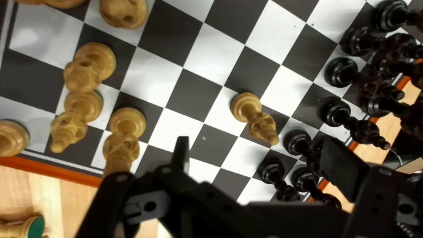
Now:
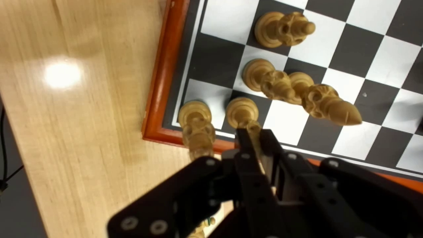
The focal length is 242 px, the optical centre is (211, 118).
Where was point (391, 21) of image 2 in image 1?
[230, 74]
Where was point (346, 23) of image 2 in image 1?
[183, 68]
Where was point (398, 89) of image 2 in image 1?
[236, 137]
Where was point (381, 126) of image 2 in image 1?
[220, 168]
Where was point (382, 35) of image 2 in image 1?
[220, 86]
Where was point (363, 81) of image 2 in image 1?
[202, 125]
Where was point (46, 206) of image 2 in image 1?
out of view
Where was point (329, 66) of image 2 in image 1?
[166, 107]
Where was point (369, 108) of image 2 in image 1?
[208, 151]
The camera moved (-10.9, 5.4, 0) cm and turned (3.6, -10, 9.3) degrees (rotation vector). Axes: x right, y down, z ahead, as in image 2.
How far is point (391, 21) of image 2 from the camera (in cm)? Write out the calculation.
Same point in image 1: (230, 74)
Lens distortion: small
Without the rotation = (230, 74) rotated by (-3.6, 10, -9.3) degrees = (267, 83)
Disparity in x = 267 - 391 = -124 px
Pixels from centre = 267 - 211 = 56 px
Depth = (focal length * move right - pixels from centre * move ahead) / disparity = (242 * (-10.9) - 56 * 0) / (-124) = (-2637.8 - 0) / (-124) = -2637.8 / (-124) = 21.3 cm
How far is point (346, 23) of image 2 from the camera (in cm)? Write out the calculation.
Same point in image 1: (183, 68)
Lens distortion: small
Without the rotation = (183, 68) rotated by (-3.6, 10, -9.3) degrees = (219, 86)
Disparity in x = 219 - 346 = -127 px
Pixels from centre = 219 - 211 = 8 px
Depth = (focal length * move right - pixels from centre * move ahead) / disparity = (242 * (-10.9) - 8 * 0) / (-127) = (-2637.8 - 0) / (-127) = -2637.8 / (-127) = 20.8 cm
